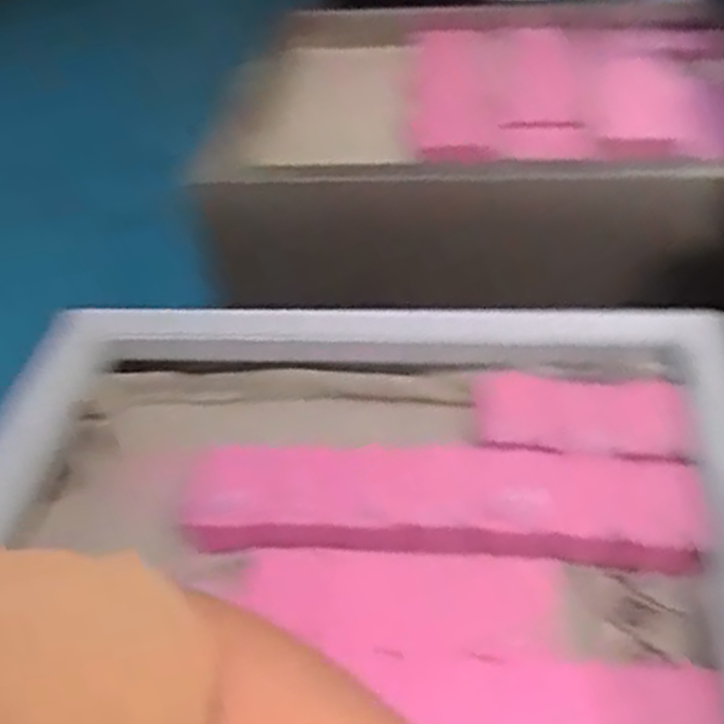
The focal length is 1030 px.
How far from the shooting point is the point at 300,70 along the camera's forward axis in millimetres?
1177

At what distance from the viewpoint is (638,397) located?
2.358 ft

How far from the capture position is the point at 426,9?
3.646ft

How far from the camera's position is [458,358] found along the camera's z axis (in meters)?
0.752

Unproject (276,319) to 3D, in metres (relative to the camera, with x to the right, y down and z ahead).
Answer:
(-0.065, -0.032, 0.793)

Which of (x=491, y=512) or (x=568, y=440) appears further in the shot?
(x=568, y=440)

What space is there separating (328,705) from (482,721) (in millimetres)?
242

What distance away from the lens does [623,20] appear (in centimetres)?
109.9

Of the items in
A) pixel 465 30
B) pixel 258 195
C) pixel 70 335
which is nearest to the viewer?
pixel 70 335

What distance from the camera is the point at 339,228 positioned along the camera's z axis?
3.023ft

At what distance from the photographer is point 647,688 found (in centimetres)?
53.5

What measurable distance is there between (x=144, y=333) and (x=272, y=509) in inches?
8.24

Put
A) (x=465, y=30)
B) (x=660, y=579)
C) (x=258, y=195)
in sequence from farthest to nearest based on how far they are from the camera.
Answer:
(x=465, y=30)
(x=258, y=195)
(x=660, y=579)

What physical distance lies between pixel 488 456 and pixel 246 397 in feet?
0.697

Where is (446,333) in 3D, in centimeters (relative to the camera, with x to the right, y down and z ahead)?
(6.2, -2.0, 75.6)

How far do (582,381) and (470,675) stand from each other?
260 mm

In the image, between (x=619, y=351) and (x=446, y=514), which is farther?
(x=619, y=351)

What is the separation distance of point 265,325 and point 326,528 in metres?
0.203

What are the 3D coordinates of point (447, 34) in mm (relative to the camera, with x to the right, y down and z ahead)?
(92, -350, 1113)

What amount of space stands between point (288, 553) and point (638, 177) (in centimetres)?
41.0

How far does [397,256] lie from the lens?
936 millimetres

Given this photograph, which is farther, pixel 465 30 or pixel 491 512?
pixel 465 30

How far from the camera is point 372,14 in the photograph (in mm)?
1115
